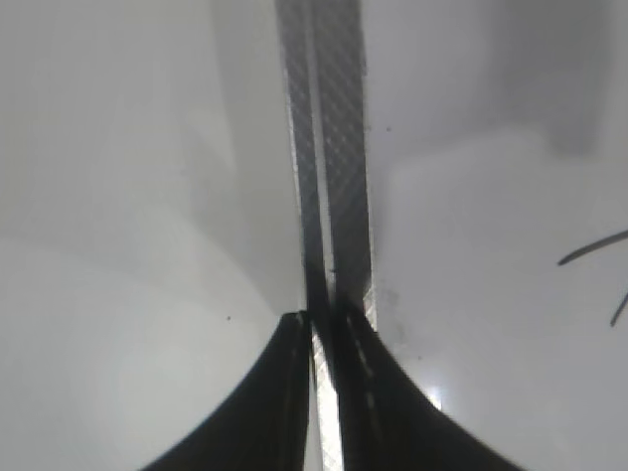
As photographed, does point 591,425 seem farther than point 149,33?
Yes

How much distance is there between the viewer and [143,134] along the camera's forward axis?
0.372 ft

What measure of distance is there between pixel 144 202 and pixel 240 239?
2.5 centimetres

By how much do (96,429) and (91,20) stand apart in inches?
4.37

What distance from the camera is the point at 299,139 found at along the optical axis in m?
0.110

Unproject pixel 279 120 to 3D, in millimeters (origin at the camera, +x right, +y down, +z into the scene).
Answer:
(-8, -26, 111)

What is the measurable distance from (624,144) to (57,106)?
0.127m

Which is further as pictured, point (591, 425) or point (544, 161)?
point (591, 425)

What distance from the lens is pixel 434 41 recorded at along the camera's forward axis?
0.333 ft

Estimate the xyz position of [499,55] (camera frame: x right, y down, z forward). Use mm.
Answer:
(39, -38, 102)

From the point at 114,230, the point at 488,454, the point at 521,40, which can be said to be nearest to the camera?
the point at 488,454

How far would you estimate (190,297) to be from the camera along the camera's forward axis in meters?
0.128

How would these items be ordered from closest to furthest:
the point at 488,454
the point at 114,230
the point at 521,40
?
the point at 488,454
the point at 521,40
the point at 114,230

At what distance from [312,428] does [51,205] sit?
9.2cm

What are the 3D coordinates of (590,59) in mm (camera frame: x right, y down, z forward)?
(58, -37, 102)

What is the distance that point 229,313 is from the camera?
0.424 feet

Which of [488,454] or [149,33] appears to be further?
[149,33]

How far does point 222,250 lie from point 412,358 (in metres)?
0.057

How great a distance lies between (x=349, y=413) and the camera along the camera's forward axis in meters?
0.094

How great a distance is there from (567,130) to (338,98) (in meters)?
0.051

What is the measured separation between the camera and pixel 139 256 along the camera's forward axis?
0.124 meters

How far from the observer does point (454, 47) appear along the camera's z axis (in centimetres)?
10.2

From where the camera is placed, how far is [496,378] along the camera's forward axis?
131 mm
